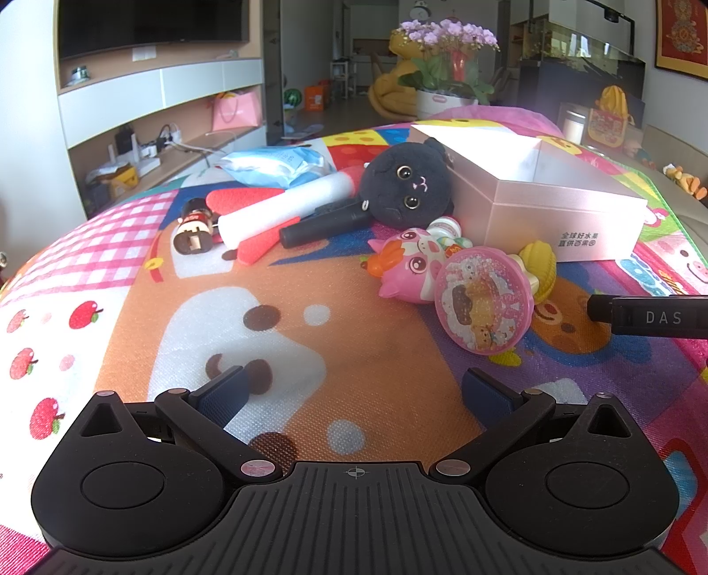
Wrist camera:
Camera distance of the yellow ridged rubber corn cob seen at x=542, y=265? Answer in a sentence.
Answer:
Its depth is about 19.5 centimeters.
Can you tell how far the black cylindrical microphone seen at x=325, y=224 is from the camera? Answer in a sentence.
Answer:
Its depth is about 25.3 centimeters.
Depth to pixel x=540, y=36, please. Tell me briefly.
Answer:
Around 163.9 centimeters.
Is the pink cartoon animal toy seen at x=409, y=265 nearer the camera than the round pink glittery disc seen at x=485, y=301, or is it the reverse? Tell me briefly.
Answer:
the round pink glittery disc
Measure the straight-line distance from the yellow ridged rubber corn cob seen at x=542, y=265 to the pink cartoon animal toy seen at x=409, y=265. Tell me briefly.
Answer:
Roughly 9.6 centimeters.
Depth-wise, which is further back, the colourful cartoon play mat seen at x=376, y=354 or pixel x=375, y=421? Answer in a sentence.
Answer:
I'd go with the colourful cartoon play mat seen at x=376, y=354.
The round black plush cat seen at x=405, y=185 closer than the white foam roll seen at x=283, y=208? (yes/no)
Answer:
Yes
